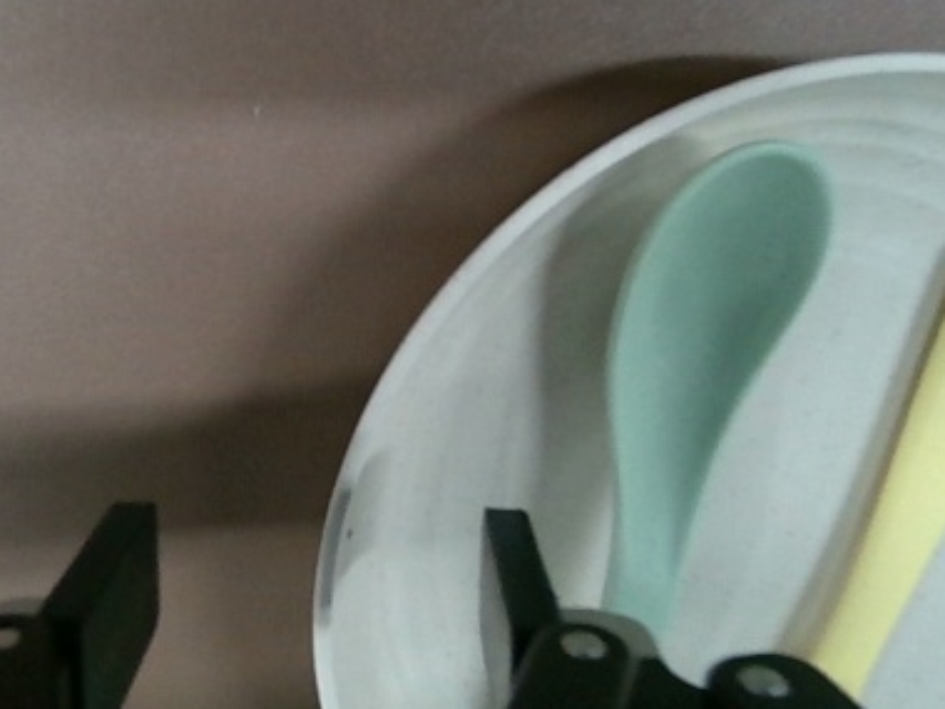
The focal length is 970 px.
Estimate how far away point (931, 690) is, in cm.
22.5
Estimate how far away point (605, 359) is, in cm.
19.2
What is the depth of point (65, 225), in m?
0.168
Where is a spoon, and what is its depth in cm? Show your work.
Pixel: (722, 272)
Edges: (614, 521), (778, 142)
Apparent span = √((778 - 614)² + (521 - 142)²) = 413 px
Actual span ≈ 7.8 cm
Distance from the camera = focal length · actual span / apparent span = 970 · 7.8 / 413 = 18.3 cm
